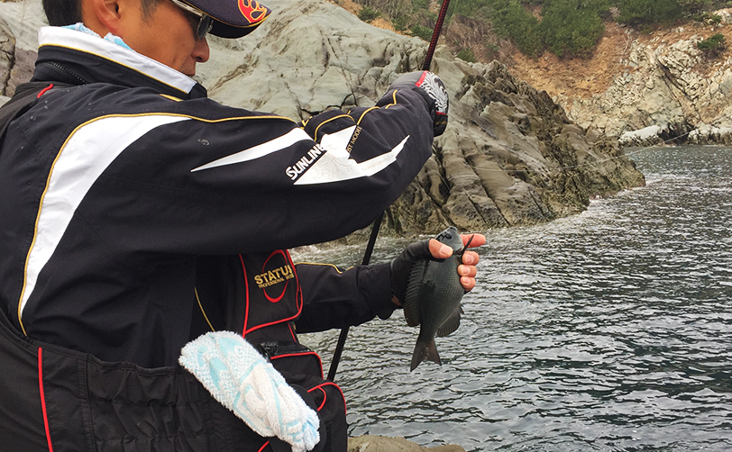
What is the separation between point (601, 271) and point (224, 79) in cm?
1331

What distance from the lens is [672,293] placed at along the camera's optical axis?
10.3m

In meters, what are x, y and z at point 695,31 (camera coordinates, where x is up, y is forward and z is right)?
(19.82, 62.00, 33.42)

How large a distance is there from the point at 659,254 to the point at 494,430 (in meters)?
8.29

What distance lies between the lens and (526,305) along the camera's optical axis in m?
10.1

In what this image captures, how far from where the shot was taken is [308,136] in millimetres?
1783

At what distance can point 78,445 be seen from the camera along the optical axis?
1.53 m

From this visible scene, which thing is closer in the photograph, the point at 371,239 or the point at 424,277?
the point at 424,277

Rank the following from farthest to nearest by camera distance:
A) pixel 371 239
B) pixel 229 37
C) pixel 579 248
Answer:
pixel 579 248
pixel 371 239
pixel 229 37

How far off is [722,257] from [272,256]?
1284cm

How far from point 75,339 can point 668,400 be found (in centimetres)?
691

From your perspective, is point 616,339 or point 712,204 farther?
point 712,204

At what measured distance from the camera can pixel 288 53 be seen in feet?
68.6

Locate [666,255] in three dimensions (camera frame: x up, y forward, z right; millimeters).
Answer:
(-608, 12849, 6273)

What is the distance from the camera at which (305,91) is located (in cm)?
1915

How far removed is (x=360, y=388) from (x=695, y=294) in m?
6.22

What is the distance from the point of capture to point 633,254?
1310 cm

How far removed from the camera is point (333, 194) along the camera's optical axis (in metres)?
1.73

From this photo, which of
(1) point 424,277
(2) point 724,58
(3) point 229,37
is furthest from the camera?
(2) point 724,58

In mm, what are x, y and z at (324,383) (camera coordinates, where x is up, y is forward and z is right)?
(-490, 1905, -129)

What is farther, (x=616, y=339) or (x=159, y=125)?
(x=616, y=339)

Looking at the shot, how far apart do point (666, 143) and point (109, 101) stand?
2276 inches

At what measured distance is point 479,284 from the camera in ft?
37.1
